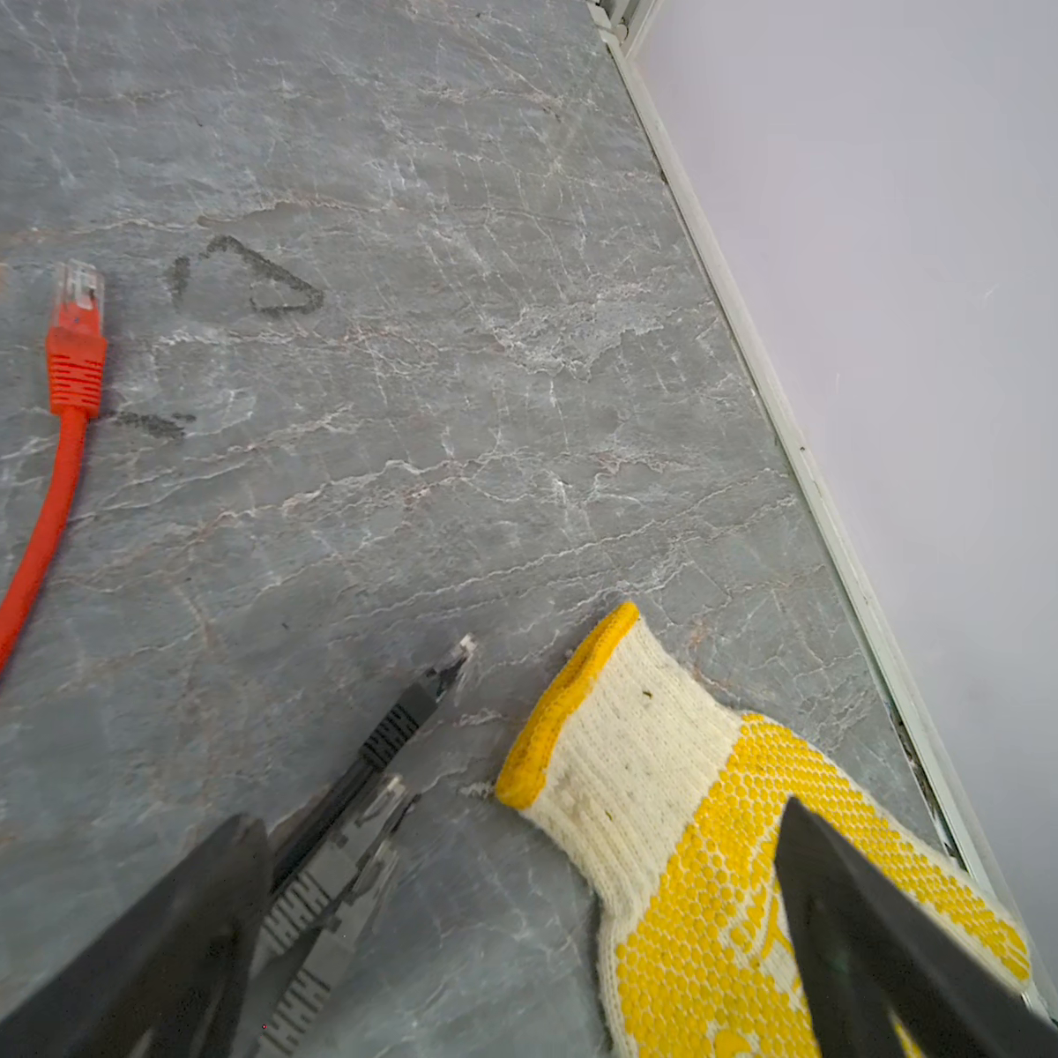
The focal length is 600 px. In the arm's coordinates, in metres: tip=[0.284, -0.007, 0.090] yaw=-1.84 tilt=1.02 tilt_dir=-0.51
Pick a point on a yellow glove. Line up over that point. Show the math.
Yellow glove: at (674, 778)
Where the gripper would land: (409, 853)
Gap right in the image ≈ 0.082 m
Gap up in the image ≈ 0.019 m
Image right, in the arm's axes = (cos(yaw), sin(yaw)) = (cos(-1.84), sin(-1.84)) = (-0.266, -0.964)
Image up, in the arm's axes = (-sin(yaw), cos(yaw)) = (0.964, -0.266)
Move = gap right × image right + gap up × image up = 0.082 × (-0.266, -0.964) + 0.019 × (0.964, -0.266) = (-0.003, -0.084) m
Target = tip + move = (0.284, -0.007) + (-0.003, -0.084) = (0.281, -0.091) m
Length of the move = √((-0.003)² + (-0.084)²) = 0.084 m
Lined up already (within 0.02 m)? 0.084 ≥ 0.02, so no
